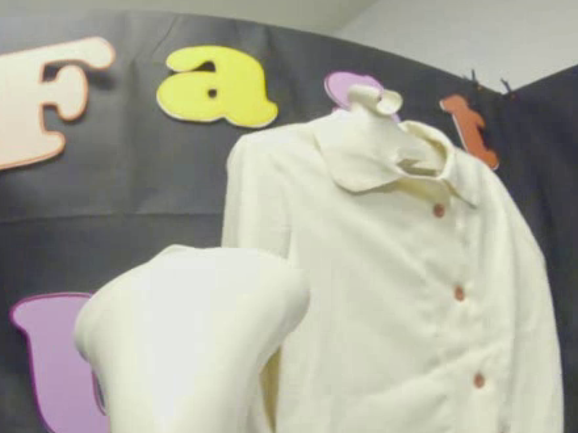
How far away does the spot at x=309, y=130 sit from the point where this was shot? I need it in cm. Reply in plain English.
The z-distance from the camera to the spot at x=309, y=130 is 45.2 centimeters.
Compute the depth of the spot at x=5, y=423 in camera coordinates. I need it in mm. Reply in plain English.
The spot at x=5, y=423 appears at a camera distance of 465 millimeters.
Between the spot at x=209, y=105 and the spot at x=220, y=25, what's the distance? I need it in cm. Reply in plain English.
The direct distance between the spot at x=209, y=105 and the spot at x=220, y=25 works out to 32.7 centimeters.
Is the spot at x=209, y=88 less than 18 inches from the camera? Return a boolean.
False
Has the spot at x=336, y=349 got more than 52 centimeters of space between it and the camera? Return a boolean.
False
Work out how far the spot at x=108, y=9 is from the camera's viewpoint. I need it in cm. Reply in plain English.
Seen from the camera, the spot at x=108, y=9 lies at a depth of 83.8 centimeters.
